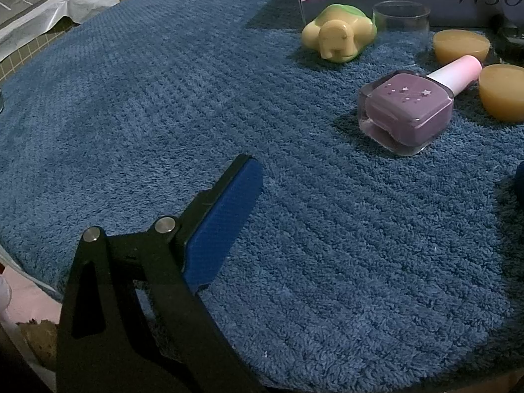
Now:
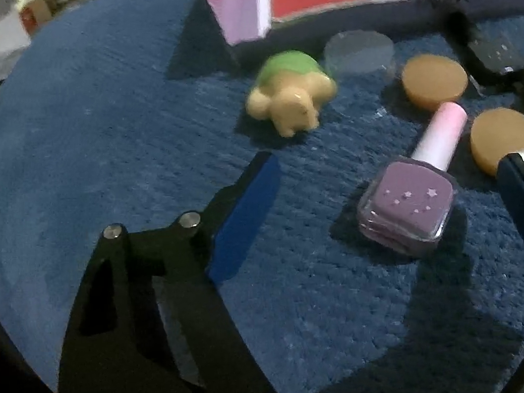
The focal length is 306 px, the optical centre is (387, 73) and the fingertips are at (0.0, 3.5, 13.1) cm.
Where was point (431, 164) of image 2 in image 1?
[434, 79]
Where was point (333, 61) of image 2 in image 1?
[379, 16]
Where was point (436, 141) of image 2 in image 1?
[447, 73]
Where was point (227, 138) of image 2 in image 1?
[278, 60]
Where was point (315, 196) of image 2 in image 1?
[332, 100]
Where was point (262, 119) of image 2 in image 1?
[311, 48]
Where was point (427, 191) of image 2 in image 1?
[423, 90]
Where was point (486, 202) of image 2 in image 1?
[483, 133]
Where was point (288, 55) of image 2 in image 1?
[345, 5]
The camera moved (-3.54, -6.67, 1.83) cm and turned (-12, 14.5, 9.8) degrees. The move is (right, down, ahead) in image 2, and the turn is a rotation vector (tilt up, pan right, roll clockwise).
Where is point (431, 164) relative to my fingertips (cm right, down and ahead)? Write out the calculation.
Same point in image 1: (434, 79)
Lens distortion: small
Without the rotation = (434, 79) rotated by (12, -14.5, -9.8) degrees = (351, 13)
Disparity in y = 13 − 164 = -151 px
Pixels from centre = 13 − 73 = -60 px
Depth = (focal length × move down − pixels from centre × move ahead) / disparity = (306 × (-6.67) − (-60) × 1.83) / (-151) = (-2041.02 − (-109.8)) / (-151) = -1931.22 / (-151) = 12.8 cm
Right of the camera ≈ 1.9 cm
Down from the camera ≈ 4.0 cm
From the fingertips = (right, down, depth) − fingertips = (1.9, 4.0, 12.8) − (0.0, 3.5, 13.1) = (1.9, 0.5, -0.3) cm
Between the fingers? yes
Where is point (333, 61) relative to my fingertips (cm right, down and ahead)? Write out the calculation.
Same point in image 1: (379, 16)
Lens distortion: small
Without the rotation = (379, 16) rotated by (12, -14.5, -9.8) degrees = (279, -49)
Disparity in y = -49 − 61 = -110 px
Pixels from centre = -49 − 73 = -122 px
Depth = (focal length × move down − pixels from centre × move ahead) / disparity = (306 × (-6.67) − (-122) × 1.83) / (-110) = (-2041.02 − (-223.26)) / (-110) = -1817.76 / (-110) = 16.5 cm
Right of the camera = (x − centre x) × depth / focal length = (333 − 387) × 16.5 / 306 = -2.9 cm
Down from the camera = (y − centre y) × depth / focal length = (61 − 73) × 16.5 / 306 = -0.6 cm
From the fingertips = (right, down, depth) − fingertips = (-2.9, -0.6, 16.5) − (0.0, 3.5, 13.1) = (-2.9, -4.1, 3.4) cm
Between the fingers? no
